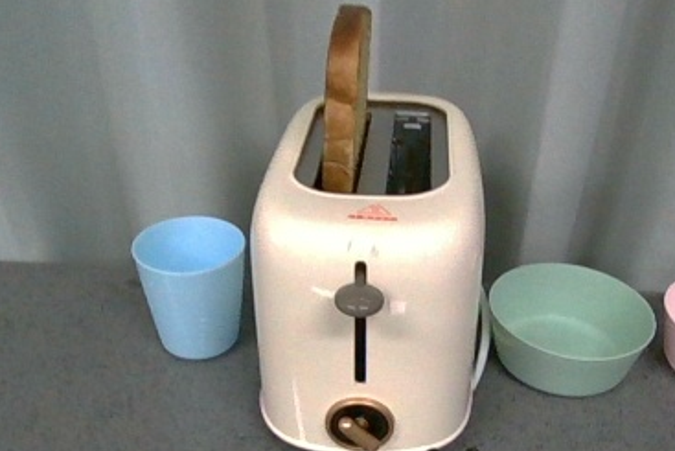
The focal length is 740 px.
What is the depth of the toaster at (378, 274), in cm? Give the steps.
Real size ≈ 12.2 cm
Edges: (253, 279), (481, 270)
Size in pixels = √((481 − 253)² + (279 − 270)²) = 228 px
Depth = focal length × real size / size in pixels = 740 × 12.2 / 228 = 39.6 cm
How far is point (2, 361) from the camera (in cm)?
53.2
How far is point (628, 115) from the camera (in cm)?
57.2
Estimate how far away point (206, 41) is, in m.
0.53
